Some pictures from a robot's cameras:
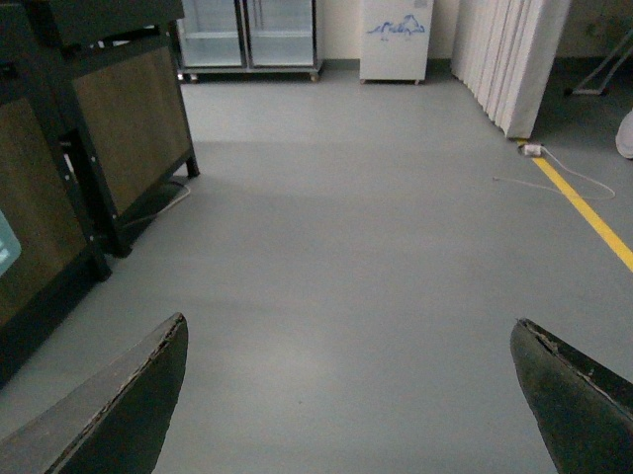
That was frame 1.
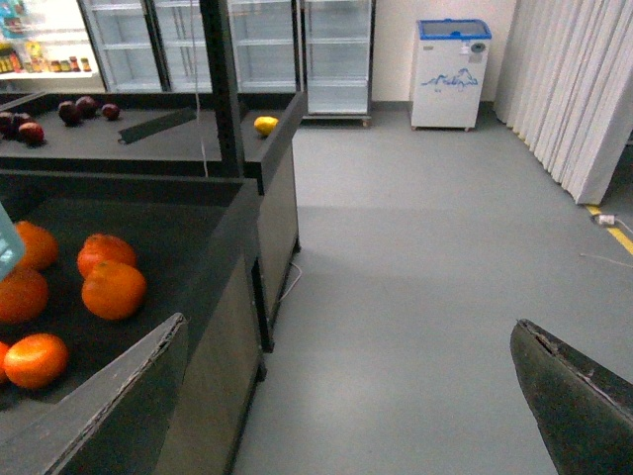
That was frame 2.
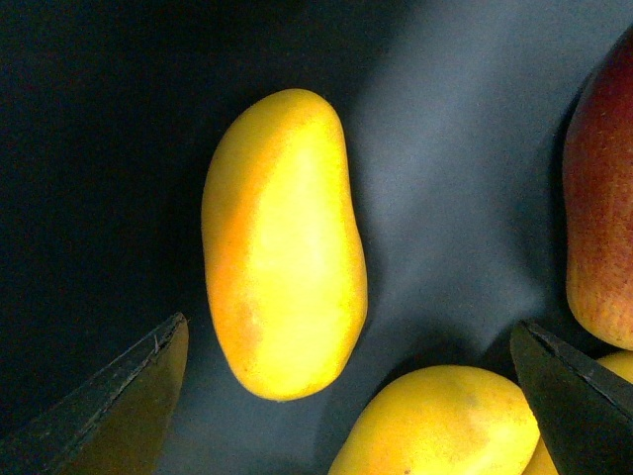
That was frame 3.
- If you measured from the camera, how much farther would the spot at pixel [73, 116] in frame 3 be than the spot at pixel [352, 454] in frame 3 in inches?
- Roughly 1.8in.
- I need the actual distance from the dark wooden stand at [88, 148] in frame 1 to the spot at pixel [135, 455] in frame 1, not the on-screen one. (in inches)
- Roughly 48.2in.
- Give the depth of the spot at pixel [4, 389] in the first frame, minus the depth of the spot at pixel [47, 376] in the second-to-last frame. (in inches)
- 11.2in.
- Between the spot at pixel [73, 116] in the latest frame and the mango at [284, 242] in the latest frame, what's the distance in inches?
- Roughly 5.7in.
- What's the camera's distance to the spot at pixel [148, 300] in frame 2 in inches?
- Roughly 27.8in.
